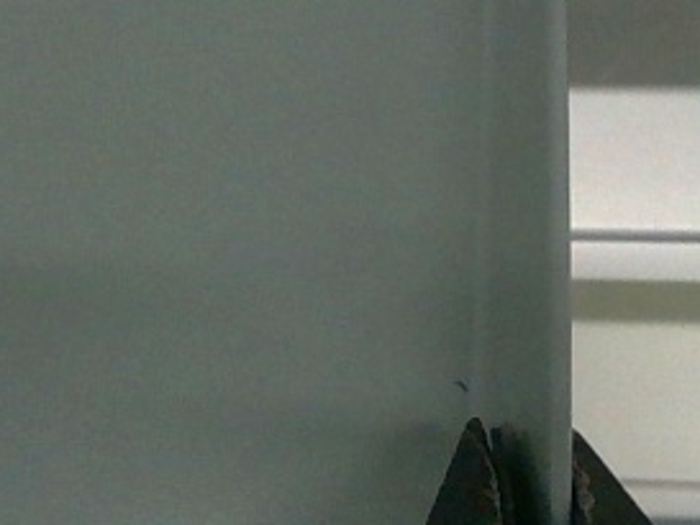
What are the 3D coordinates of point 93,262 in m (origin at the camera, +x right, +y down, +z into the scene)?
(-0.030, 0.000, 0.122)

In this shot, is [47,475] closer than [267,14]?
Yes

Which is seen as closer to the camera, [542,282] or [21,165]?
[542,282]

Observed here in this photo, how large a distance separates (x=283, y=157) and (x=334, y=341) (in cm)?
2.6

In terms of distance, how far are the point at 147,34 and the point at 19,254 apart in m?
0.034

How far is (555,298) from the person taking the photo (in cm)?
10.1

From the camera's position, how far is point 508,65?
0.125m

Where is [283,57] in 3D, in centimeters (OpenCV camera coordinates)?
(-0.8, -2.6, 13.2)

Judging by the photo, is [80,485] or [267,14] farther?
[267,14]

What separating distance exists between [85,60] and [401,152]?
0.045 m

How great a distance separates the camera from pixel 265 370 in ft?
0.369

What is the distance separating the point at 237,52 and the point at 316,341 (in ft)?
0.140

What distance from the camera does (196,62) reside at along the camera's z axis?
0.133m

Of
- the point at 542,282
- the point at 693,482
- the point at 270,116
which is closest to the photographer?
the point at 542,282

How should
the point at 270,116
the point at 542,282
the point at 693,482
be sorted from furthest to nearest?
1. the point at 693,482
2. the point at 270,116
3. the point at 542,282

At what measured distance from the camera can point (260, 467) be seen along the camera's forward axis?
4.23 inches

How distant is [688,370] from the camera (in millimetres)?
842

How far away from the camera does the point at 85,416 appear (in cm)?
11.3

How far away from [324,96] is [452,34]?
0.018 metres

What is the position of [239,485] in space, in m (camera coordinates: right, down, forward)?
(-0.011, 0.023, 0.107)

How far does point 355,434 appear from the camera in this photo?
0.108 m

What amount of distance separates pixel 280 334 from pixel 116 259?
2.2 cm

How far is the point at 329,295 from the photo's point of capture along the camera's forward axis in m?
0.116
